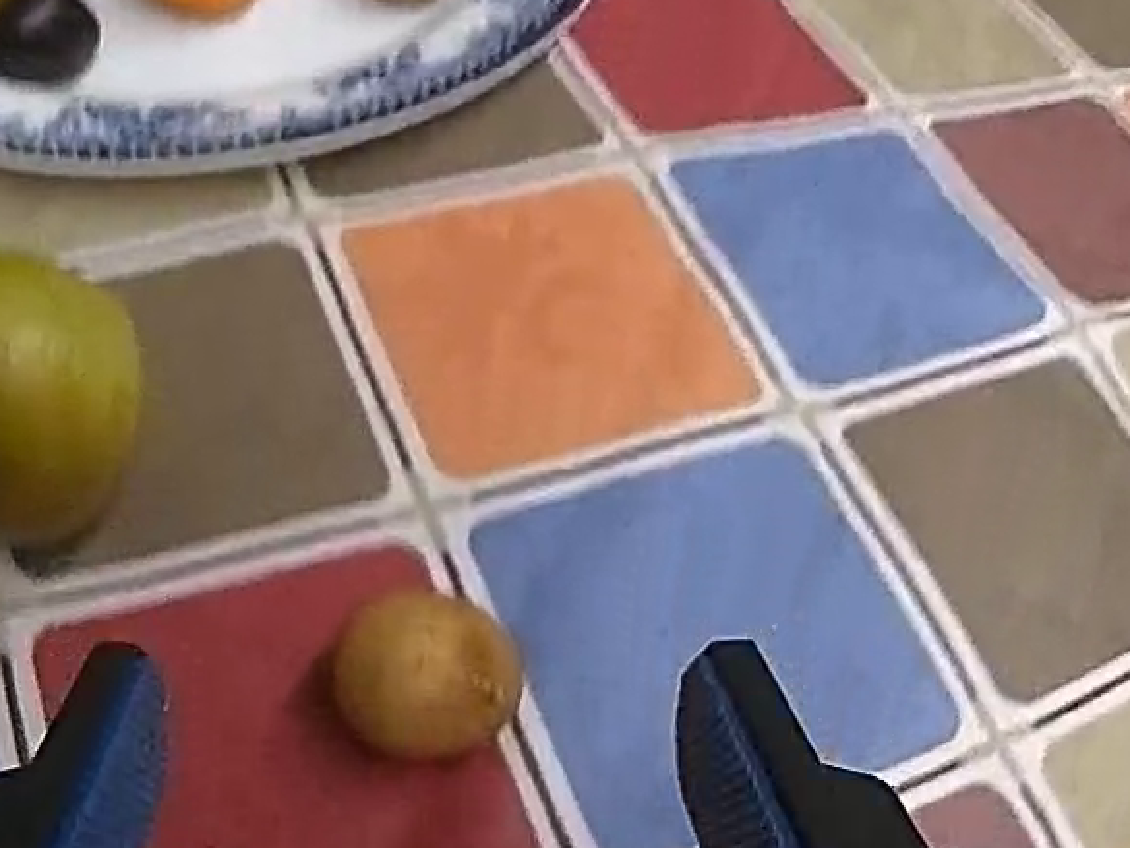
Prompt: If they were matching objects, which would take up fewer pixels in this wrist-camera shot, the dark small fruit @ [43, 31] or the small brown round fruit @ [420, 670]?
Response: The dark small fruit.

Prompt: To touch the dark small fruit @ [43, 31], would the camera have to travel farther than the small brown round fruit @ [420, 670] is from it?
Response: Yes.

Prompt: If I'm facing the camera, should I look to my right or left of the small brown round fruit @ [420, 670] to find the dark small fruit @ [43, 31]?
Response: Right.

Prompt: Sweeping a sheet leftward across the whole view, which ends up covered last: the dark small fruit @ [43, 31] or the small brown round fruit @ [420, 670]?
Response: The dark small fruit.

